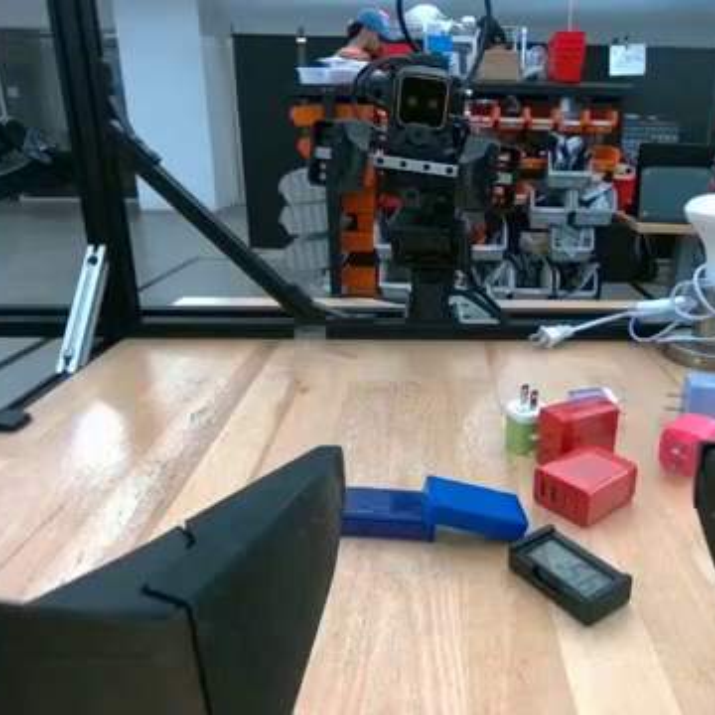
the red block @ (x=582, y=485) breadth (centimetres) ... 5.6
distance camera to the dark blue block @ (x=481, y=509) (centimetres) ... 38.4
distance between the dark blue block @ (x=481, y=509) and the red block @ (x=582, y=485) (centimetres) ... 7.0
